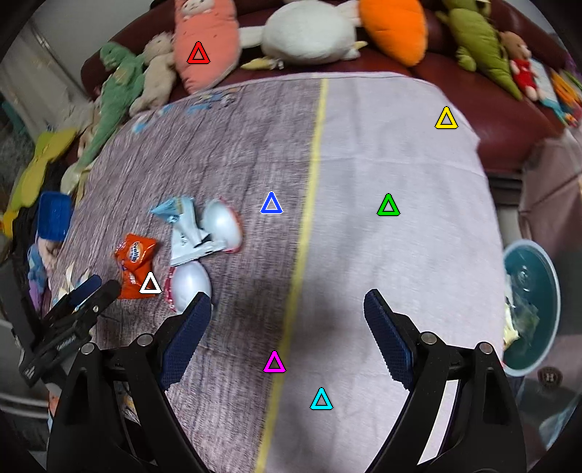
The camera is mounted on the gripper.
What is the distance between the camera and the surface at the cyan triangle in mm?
174 mm
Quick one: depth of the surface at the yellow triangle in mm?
274 mm
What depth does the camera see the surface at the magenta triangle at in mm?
198 mm
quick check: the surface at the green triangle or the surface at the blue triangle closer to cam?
the surface at the green triangle
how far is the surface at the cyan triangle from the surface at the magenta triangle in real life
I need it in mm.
61 mm
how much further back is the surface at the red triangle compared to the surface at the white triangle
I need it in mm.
267 mm
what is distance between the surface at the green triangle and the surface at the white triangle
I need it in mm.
316 mm
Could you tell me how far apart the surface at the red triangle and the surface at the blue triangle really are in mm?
682 mm
